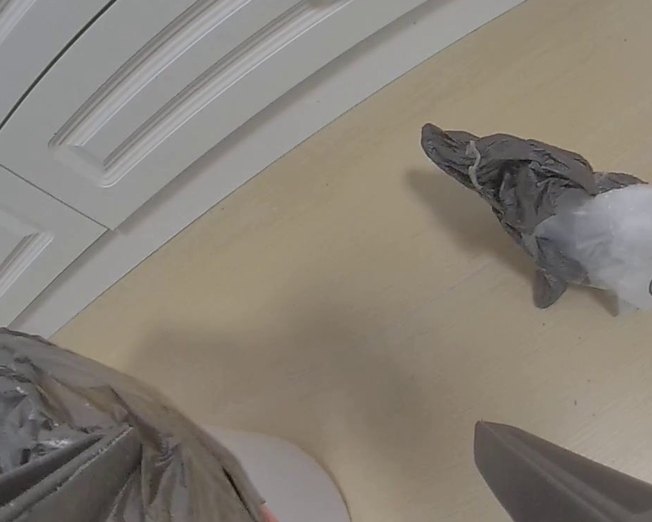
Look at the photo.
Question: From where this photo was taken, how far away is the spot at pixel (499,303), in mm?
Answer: 279

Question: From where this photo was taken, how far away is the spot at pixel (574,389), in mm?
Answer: 230

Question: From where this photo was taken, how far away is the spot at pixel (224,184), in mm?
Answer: 448

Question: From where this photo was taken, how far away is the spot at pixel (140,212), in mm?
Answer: 420

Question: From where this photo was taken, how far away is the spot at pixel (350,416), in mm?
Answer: 295

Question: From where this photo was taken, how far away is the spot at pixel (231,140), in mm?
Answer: 397

